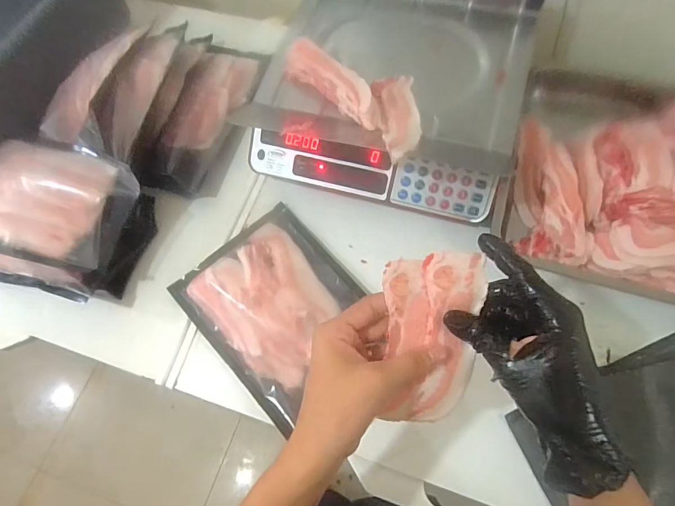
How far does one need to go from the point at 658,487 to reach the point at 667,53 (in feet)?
2.55

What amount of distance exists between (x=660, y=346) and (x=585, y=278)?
0.11 m

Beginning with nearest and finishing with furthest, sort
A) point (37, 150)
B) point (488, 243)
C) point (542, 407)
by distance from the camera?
point (542, 407), point (488, 243), point (37, 150)

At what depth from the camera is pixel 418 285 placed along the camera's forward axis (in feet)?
1.18

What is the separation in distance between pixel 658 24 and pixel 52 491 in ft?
6.95

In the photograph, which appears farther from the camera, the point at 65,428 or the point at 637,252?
the point at 65,428

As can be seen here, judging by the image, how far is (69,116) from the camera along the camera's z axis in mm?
638

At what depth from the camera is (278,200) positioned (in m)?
0.63

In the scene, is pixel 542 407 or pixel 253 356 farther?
pixel 253 356

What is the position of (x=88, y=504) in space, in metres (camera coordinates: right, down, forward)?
(-0.856, 0.865, 1.461)

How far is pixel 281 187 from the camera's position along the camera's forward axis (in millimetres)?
638

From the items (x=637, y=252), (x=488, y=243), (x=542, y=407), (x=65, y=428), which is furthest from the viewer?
(x=65, y=428)

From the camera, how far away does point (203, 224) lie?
2.074 ft

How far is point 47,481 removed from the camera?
1.46m

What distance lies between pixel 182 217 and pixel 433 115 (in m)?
0.39

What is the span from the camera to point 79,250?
564 mm

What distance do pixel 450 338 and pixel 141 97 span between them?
564 millimetres

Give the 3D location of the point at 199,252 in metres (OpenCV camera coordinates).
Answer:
(-0.201, -0.001, 0.621)

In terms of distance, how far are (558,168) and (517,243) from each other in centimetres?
11.8

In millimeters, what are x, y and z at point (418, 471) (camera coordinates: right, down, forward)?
(95, 258, 501)

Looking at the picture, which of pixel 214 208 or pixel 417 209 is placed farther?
pixel 214 208

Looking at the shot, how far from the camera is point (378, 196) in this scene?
590mm

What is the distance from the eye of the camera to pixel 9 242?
55.8cm
